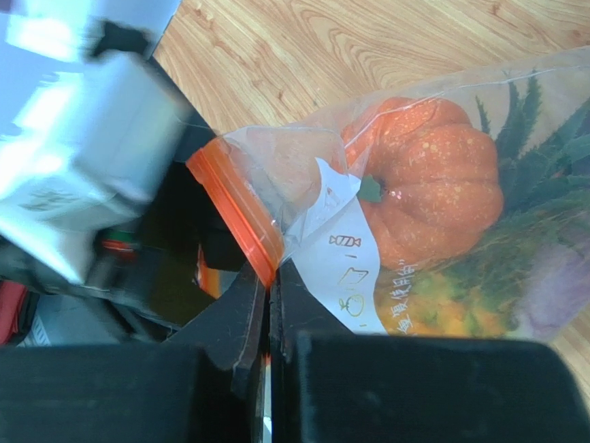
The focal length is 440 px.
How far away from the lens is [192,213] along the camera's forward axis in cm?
19.5

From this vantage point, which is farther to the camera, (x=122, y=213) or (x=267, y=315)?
(x=122, y=213)

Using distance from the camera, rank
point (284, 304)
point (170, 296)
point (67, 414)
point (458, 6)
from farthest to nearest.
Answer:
point (458, 6), point (170, 296), point (284, 304), point (67, 414)

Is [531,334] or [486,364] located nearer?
[486,364]

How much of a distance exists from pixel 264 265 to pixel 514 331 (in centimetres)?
26.4

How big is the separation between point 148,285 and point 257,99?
1.147 ft

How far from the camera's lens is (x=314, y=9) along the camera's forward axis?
0.431 meters

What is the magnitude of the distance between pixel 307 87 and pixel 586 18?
0.228m

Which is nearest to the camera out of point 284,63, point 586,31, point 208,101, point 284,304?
point 284,304

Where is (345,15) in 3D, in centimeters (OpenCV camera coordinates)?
(4.7, -19.4, 41.2)

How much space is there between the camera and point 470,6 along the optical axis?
1.150 ft

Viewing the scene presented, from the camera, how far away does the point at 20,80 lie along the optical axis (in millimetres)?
560

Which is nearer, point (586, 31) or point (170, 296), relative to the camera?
point (170, 296)

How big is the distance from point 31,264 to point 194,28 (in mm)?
435

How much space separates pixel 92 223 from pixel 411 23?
1.087 feet

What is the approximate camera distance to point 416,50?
1.232 ft

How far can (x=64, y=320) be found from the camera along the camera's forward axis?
703 mm

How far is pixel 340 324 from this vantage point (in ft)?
0.288

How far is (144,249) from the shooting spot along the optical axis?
16.9 centimetres

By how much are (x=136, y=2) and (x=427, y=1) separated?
39.6cm

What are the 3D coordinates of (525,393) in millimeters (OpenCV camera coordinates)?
(16, 12, 33)

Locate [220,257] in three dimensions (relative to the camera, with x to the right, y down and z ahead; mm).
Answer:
(-36, 17, 207)

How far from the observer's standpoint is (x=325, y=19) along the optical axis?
1.392 feet
